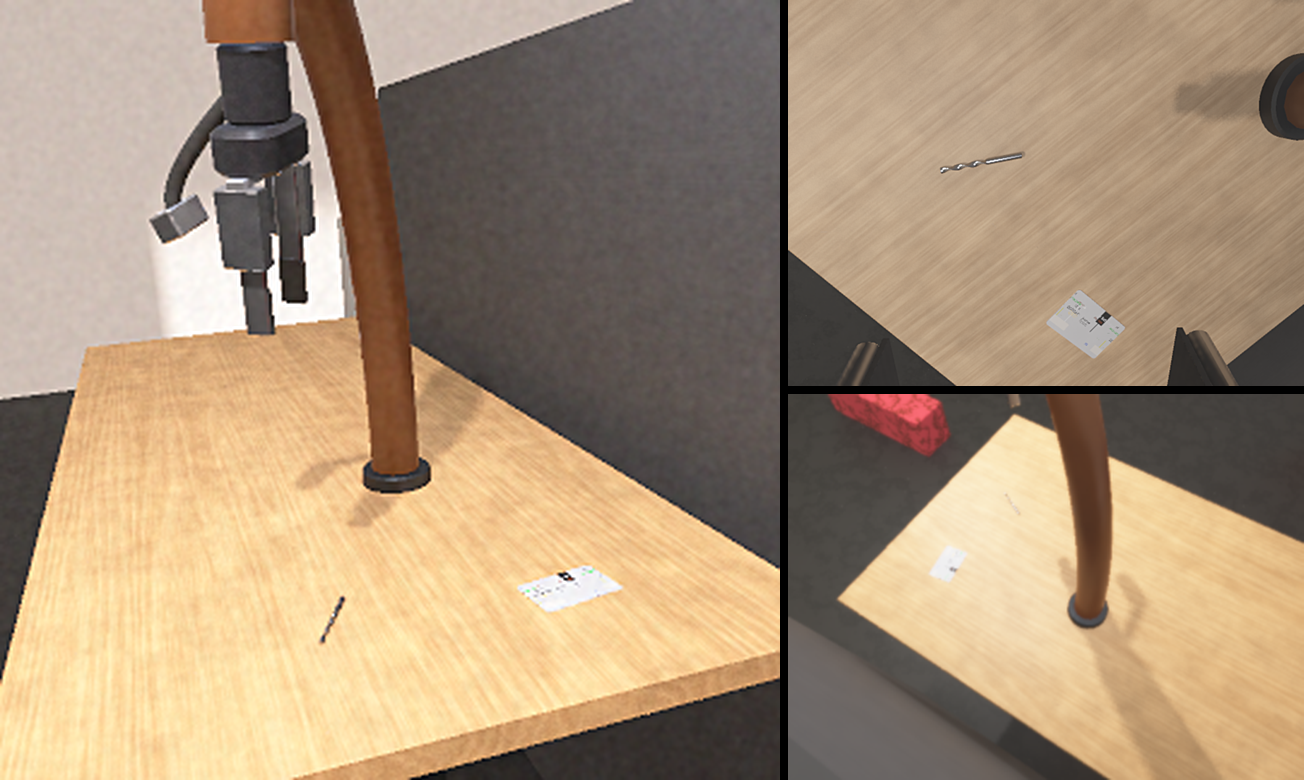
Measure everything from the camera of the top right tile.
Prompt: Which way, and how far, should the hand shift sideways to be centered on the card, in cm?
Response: 6.0cm to the right

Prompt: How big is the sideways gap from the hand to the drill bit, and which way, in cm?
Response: 4.2cm to the left

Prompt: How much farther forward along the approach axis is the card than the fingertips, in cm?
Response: about 28.1cm

